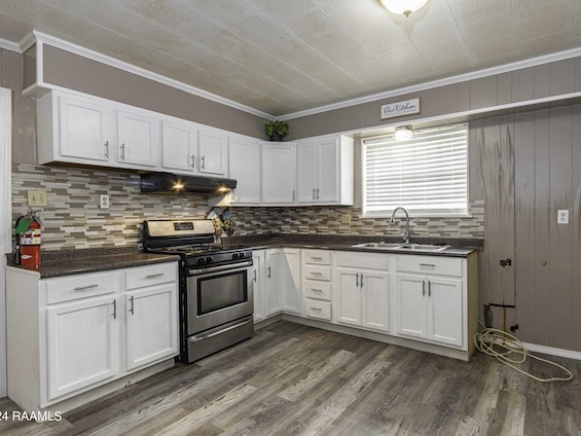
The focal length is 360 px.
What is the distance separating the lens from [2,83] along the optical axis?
2454 mm

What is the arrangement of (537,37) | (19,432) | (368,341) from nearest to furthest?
1. (19,432)
2. (537,37)
3. (368,341)

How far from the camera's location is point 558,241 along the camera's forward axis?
9.31ft

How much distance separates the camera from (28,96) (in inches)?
100

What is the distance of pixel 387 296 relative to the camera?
3163 millimetres

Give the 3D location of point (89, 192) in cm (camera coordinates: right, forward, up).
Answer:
(-157, 288, 20)

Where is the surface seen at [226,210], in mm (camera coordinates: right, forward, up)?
(-708, 4056, 85)

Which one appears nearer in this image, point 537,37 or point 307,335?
point 537,37

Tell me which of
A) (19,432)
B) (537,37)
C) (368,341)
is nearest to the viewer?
(19,432)

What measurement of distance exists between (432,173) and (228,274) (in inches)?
85.3

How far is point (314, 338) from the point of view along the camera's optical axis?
134 inches

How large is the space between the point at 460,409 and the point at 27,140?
10.8ft

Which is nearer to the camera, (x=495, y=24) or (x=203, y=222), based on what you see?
(x=495, y=24)

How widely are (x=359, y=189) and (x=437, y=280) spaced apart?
4.63 ft

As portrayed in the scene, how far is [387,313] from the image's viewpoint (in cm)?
317

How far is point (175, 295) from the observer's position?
278cm

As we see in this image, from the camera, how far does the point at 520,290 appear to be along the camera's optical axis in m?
3.02

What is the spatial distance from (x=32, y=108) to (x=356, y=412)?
116 inches

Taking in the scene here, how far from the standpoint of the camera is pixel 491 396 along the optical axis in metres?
2.26

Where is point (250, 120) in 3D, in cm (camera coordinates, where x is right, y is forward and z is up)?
(-44, 405, 108)

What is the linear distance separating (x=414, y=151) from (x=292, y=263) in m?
1.69

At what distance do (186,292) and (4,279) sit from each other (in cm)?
115

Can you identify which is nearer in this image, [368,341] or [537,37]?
[537,37]
